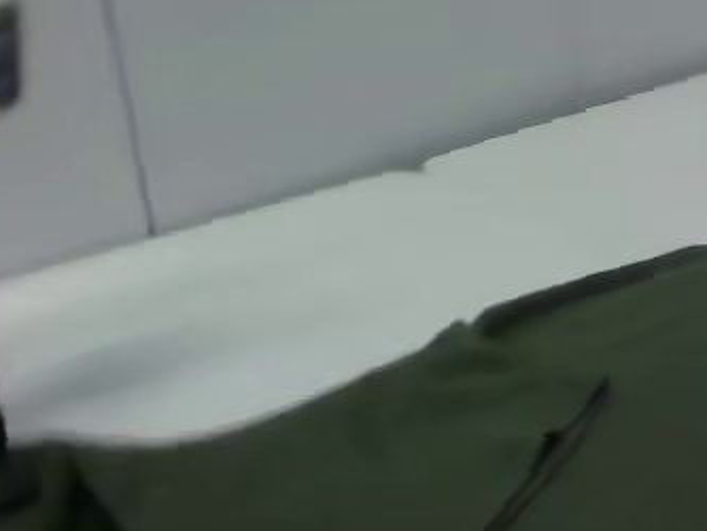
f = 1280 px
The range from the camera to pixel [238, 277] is 79 cm.
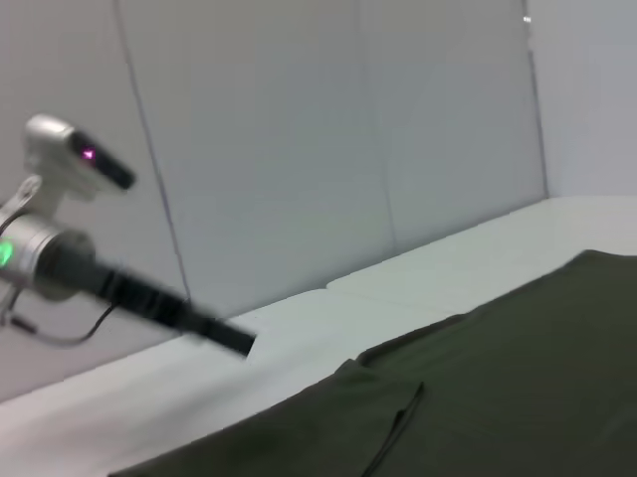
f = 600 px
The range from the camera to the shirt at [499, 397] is 48 cm.
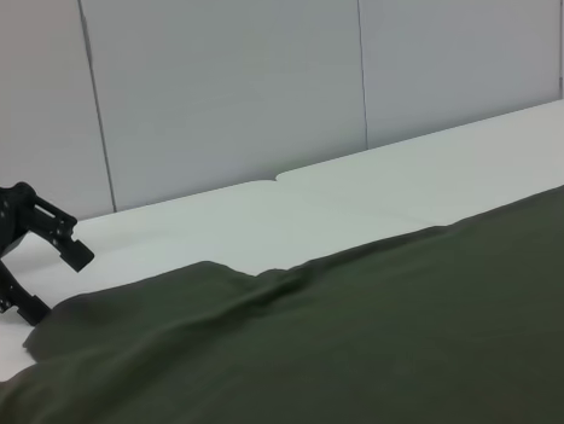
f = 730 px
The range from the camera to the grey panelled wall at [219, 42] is 89 cm.
